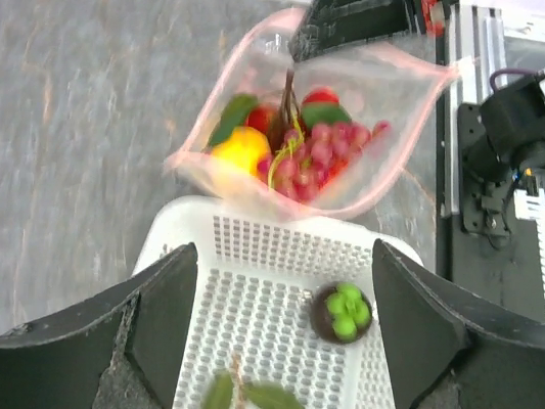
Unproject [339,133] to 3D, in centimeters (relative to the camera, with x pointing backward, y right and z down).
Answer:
(-33.6, 5.7, -6.0)

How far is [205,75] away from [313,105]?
0.885 feet

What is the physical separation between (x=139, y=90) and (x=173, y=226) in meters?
0.273

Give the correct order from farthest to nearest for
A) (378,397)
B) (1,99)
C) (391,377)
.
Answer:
(1,99)
(378,397)
(391,377)

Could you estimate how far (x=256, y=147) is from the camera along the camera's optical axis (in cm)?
35.3

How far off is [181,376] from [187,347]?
30 millimetres

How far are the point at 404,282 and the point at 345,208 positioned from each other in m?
0.160

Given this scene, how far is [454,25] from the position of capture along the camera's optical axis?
634 millimetres

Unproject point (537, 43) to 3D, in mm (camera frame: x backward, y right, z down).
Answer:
(-630, 433, -264)

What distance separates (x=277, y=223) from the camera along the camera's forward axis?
15.04 inches

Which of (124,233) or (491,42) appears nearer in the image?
(124,233)

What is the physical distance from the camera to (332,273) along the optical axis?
0.431m

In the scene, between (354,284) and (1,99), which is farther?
(1,99)

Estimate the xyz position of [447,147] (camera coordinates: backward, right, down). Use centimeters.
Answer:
(-54.4, 24.3, -7.9)

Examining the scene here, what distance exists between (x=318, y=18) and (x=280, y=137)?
0.134 metres

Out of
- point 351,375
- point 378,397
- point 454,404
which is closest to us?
point 454,404

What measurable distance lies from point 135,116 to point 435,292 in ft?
1.753

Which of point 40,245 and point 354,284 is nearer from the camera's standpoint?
point 354,284

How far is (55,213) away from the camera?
19.67 inches

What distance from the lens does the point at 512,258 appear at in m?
0.482

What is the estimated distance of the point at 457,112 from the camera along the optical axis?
1.845ft

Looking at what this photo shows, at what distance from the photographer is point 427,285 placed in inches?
3.88

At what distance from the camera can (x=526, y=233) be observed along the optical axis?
496 mm
